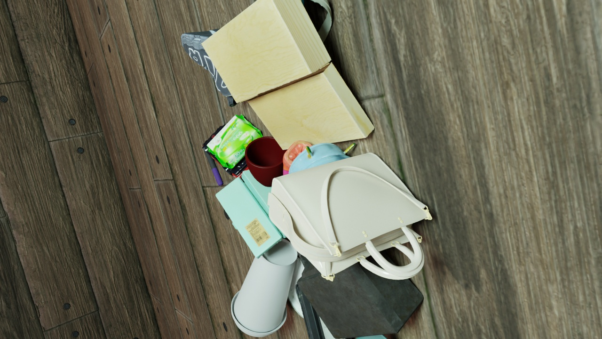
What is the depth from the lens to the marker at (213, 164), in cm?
121.8
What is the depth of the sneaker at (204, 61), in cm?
92.4
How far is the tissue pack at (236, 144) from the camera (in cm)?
96.6
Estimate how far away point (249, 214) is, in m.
0.87
